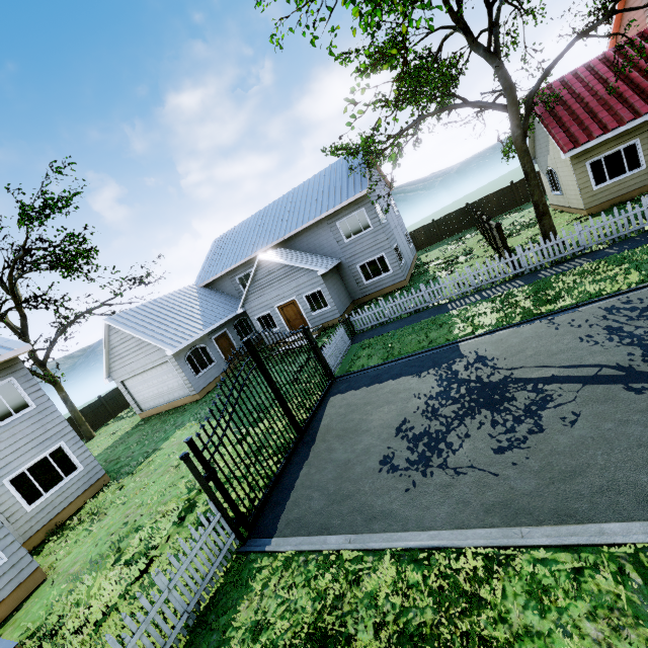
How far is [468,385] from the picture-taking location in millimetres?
8375

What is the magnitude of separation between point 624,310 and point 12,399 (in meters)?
19.6

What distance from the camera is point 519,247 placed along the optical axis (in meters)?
13.0

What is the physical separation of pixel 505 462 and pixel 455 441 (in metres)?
1.13

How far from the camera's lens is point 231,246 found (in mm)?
26125

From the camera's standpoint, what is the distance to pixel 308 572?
18.4 ft

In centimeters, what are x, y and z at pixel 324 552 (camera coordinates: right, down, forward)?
(1, 409, 580)

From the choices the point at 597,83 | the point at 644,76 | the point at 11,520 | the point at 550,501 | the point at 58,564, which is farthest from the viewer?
the point at 597,83

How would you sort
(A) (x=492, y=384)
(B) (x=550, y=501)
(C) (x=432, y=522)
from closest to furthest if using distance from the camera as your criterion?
(B) (x=550, y=501)
(C) (x=432, y=522)
(A) (x=492, y=384)

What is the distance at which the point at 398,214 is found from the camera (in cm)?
2761

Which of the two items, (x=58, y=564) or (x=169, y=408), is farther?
(x=169, y=408)

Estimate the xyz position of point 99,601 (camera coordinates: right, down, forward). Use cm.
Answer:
(-479, 594, 693)

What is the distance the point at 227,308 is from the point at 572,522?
22001 mm

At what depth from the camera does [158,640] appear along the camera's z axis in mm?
5148

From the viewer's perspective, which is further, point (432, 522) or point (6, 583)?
point (6, 583)

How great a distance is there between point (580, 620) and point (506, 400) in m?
4.18

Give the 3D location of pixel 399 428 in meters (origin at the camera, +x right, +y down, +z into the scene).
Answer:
(1.88, 2.61, 8.08)

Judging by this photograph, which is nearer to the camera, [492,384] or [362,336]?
[492,384]

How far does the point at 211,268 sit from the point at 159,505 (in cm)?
1904

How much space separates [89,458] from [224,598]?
10685 mm

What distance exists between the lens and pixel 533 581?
3990mm

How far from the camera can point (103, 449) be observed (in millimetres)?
19234

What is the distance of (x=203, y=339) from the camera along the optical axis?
20641mm
